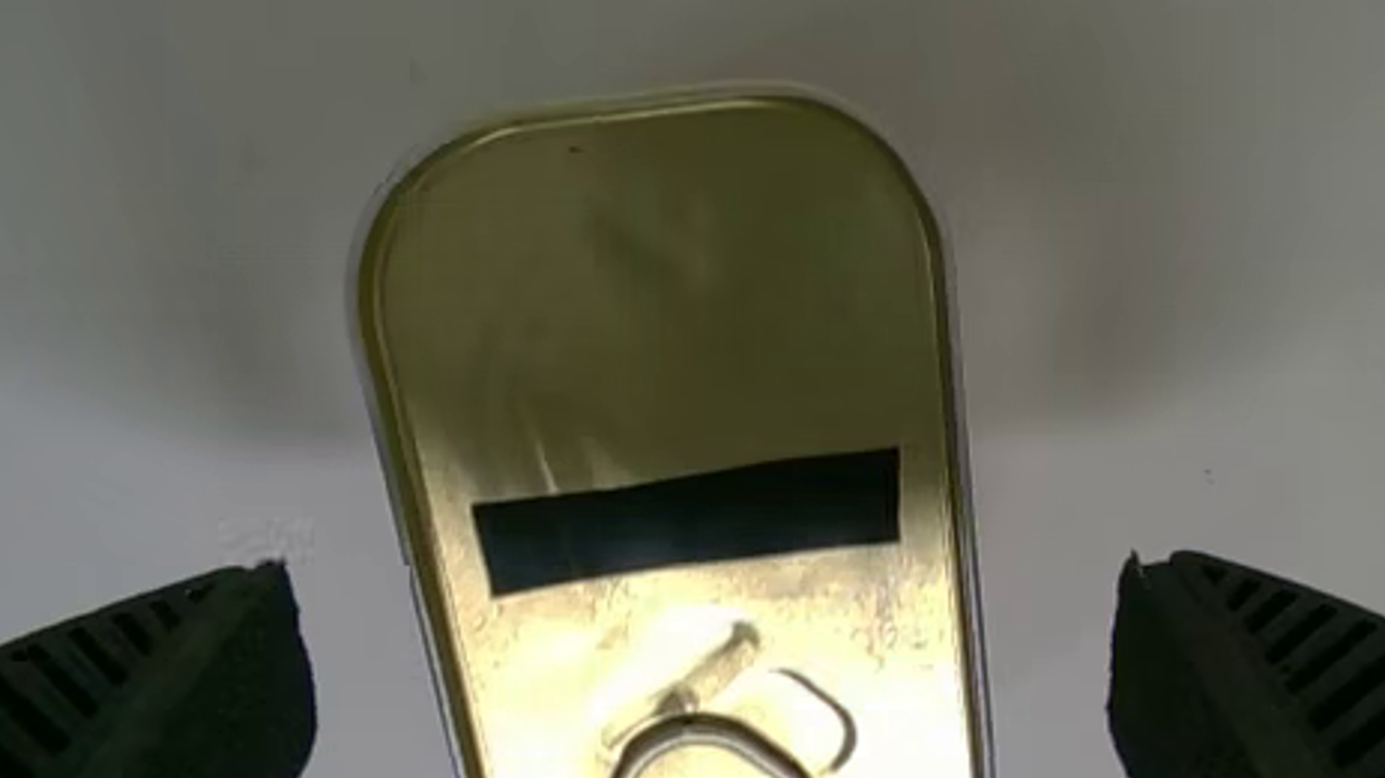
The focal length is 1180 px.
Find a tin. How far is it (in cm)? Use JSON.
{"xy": [689, 339], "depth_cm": 11.4}
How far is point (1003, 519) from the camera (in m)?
0.168
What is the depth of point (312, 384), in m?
0.158
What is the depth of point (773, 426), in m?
0.117
